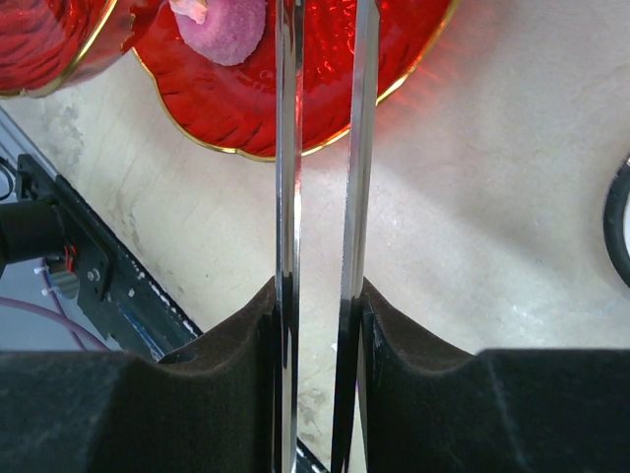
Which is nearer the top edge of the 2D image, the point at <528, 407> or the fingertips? The fingertips are nearer the top of the 2D image than the point at <528, 407>.
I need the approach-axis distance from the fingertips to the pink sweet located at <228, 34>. Looks like 15.1 cm.
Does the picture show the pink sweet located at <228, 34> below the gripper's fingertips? No.
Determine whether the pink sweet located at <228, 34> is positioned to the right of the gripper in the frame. No.
